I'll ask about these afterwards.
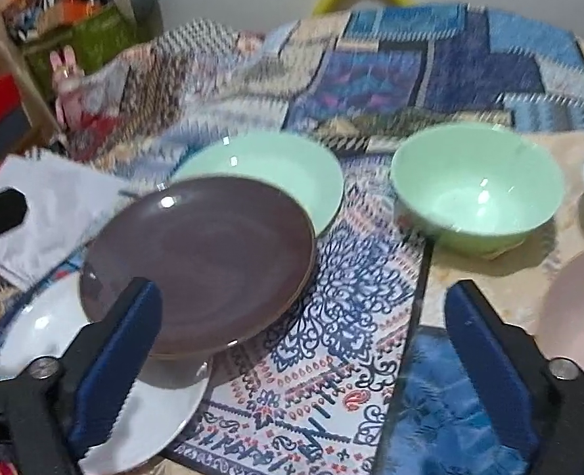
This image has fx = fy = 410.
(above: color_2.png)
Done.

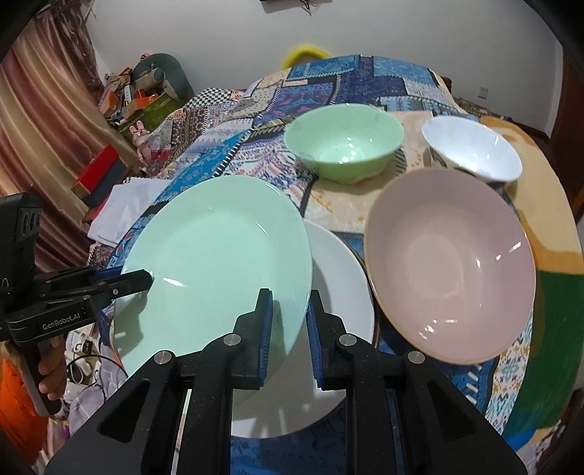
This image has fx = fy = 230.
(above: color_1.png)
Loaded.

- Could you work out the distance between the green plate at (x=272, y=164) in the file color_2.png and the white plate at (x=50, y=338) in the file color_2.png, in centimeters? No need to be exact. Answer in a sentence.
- Measured point to point, the green plate at (x=272, y=164) in the file color_2.png and the white plate at (x=50, y=338) in the file color_2.png are 28 cm apart.
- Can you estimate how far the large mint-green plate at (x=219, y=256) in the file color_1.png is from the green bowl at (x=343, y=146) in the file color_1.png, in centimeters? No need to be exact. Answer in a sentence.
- The distance separating the green bowl at (x=343, y=146) in the file color_1.png and the large mint-green plate at (x=219, y=256) in the file color_1.png is roughly 23 cm.
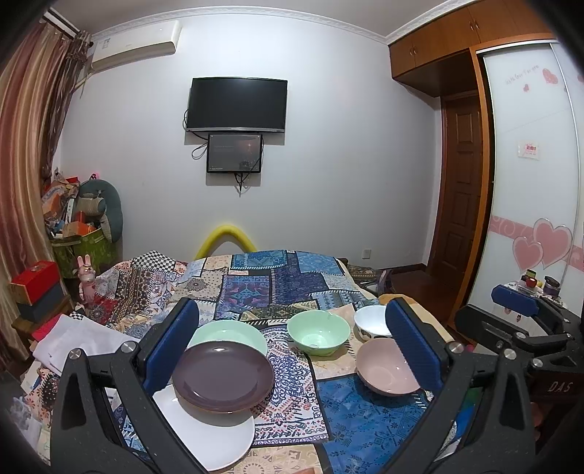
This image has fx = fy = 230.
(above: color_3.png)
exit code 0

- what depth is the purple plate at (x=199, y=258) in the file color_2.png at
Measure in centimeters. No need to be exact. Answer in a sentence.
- The purple plate at (x=199, y=258) in the file color_2.png lies at roughly 33 cm from the camera.
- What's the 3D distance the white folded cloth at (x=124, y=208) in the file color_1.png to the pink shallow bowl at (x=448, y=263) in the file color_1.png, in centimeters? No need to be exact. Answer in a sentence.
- The white folded cloth at (x=124, y=208) in the file color_1.png and the pink shallow bowl at (x=448, y=263) in the file color_1.png are 89 cm apart.
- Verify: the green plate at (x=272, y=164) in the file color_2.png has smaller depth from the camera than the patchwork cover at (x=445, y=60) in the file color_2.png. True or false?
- True
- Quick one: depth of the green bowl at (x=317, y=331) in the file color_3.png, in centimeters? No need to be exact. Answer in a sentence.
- The green bowl at (x=317, y=331) in the file color_3.png has a depth from the camera of 52 cm.
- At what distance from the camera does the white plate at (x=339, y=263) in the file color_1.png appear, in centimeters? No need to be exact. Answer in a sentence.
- The white plate at (x=339, y=263) in the file color_1.png lies at roughly 17 cm from the camera.
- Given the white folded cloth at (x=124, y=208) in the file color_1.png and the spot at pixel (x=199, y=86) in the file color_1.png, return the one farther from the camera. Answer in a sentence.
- Of the white folded cloth at (x=124, y=208) in the file color_1.png and the spot at pixel (x=199, y=86) in the file color_1.png, the one with the larger depth is the spot at pixel (x=199, y=86) in the file color_1.png.
